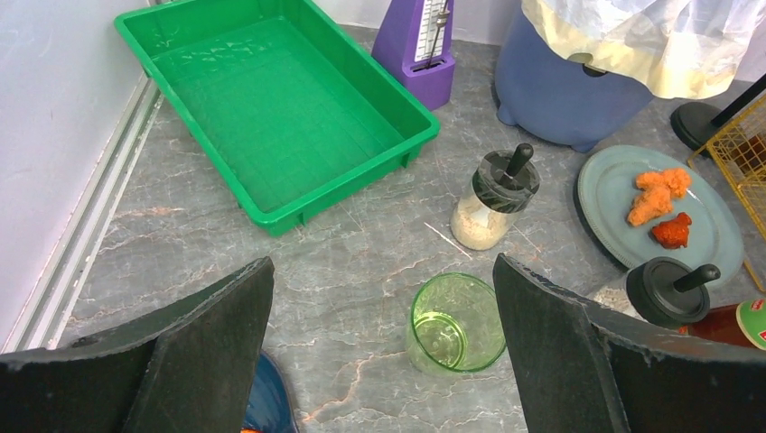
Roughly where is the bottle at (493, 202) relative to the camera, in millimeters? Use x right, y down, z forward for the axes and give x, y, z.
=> 101, -14, 377
